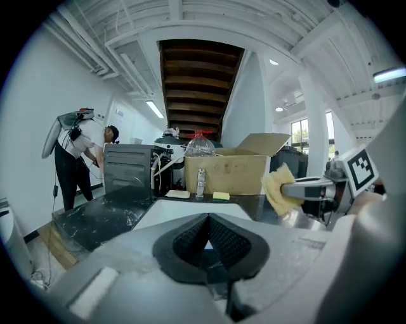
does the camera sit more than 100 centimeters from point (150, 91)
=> yes
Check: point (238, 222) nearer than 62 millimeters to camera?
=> no
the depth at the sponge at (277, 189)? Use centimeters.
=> 16 centimeters
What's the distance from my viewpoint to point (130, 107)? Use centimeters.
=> 218 centimeters
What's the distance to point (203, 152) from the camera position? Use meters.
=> 0.71 meters
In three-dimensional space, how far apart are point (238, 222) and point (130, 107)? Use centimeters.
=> 354 centimeters
